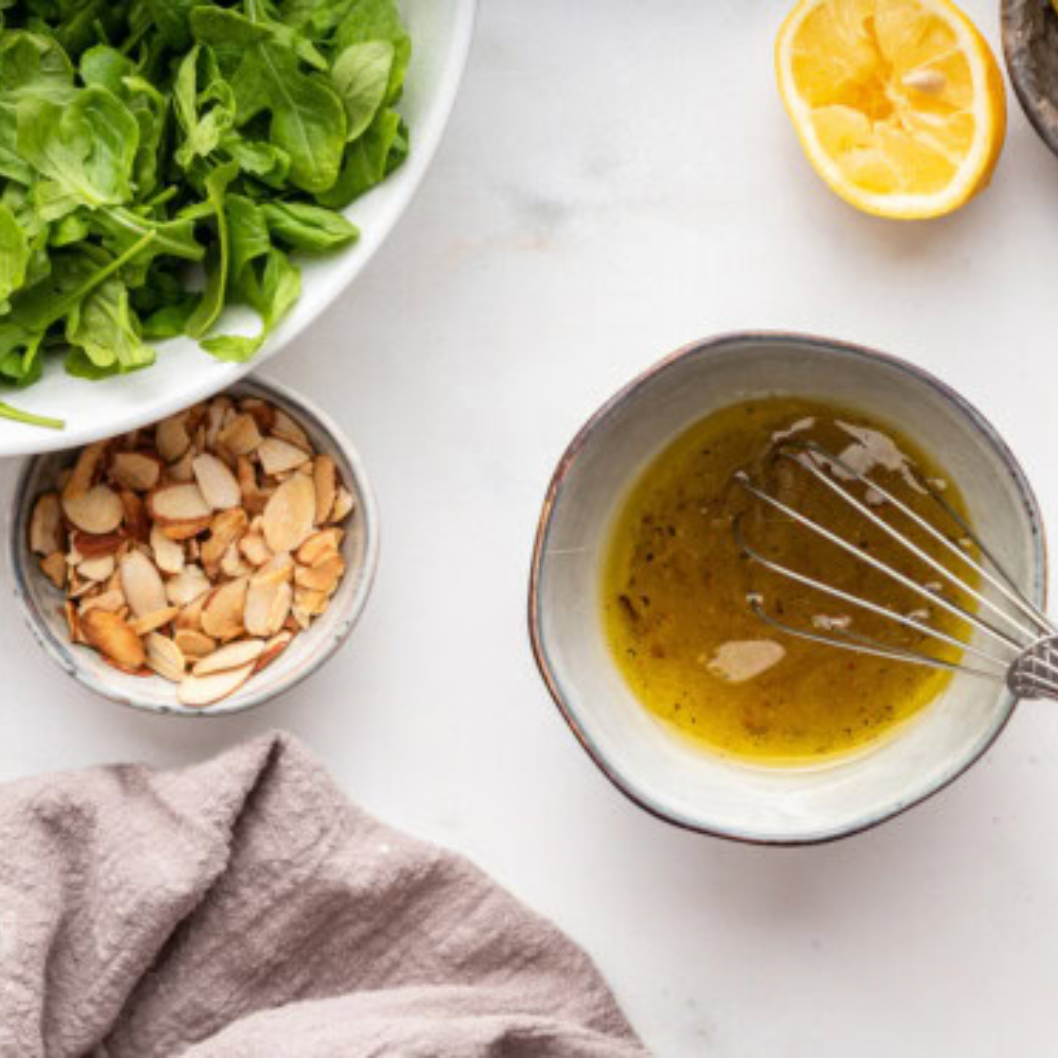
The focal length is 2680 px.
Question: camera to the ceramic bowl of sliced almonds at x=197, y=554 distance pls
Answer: 29.2 inches

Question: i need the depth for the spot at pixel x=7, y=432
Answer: 27.5 inches

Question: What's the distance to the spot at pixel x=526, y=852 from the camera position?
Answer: 29.9 inches

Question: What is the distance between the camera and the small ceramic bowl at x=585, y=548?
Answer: 29.2 inches

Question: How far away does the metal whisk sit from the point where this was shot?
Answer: 28.9 inches

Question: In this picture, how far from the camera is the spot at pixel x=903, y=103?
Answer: 29.1 inches

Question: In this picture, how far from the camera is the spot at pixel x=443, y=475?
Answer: 29.9 inches

